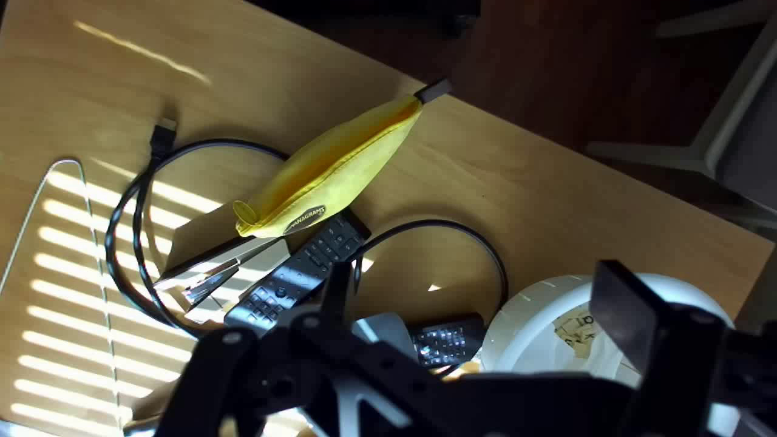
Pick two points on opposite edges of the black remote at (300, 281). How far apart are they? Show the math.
Actual span ≈ 4.5 cm
Edge pixels: (284, 262), (311, 293)
Apparent span = sqrt((311 - 284)^2 + (293 - 262)^2) = 41 px
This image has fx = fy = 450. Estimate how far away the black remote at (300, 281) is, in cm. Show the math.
Distance = focal length * actual span / apparent span = 450 * 4.5 / 41 = 49.4 cm
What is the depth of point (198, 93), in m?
0.447
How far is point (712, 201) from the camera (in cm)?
136.7
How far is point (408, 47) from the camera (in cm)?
117.4
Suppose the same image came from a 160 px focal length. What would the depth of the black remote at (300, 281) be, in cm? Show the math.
Distance = focal length * actual span / apparent span = 160 * 4.5 / 41 = 17.6 cm
